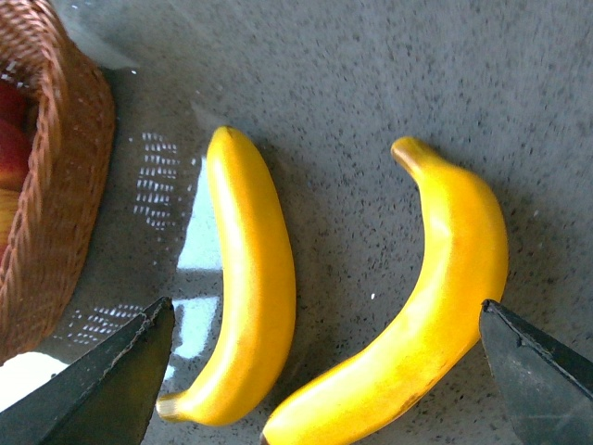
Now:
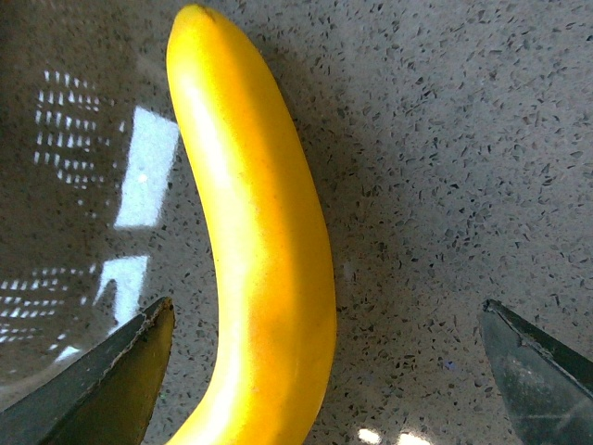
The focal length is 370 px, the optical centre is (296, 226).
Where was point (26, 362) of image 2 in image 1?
hidden
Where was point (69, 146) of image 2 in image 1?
[155, 202]
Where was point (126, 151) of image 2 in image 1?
[191, 205]
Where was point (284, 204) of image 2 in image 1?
[265, 237]
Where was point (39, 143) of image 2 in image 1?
[138, 200]
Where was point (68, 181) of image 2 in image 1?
[152, 224]
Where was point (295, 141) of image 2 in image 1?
[277, 200]
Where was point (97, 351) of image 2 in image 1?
on the gripper
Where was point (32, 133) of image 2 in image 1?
[135, 195]
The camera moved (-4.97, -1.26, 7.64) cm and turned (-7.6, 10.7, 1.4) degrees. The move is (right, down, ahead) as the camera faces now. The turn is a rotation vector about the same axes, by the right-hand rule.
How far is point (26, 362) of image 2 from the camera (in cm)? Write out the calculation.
Same point in image 1: hidden, so can't triangulate
Depth: about 17.5 cm
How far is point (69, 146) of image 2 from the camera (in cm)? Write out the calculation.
Same point in image 1: (155, 202)
Lens distortion: small
Without the rotation = (155, 202) rotated by (7.6, -10.7, -1.4) degrees = (64, 152)
Shift in y = 152 - 146 = 6 px, too small to triangulate
Depth: about 16.8 cm
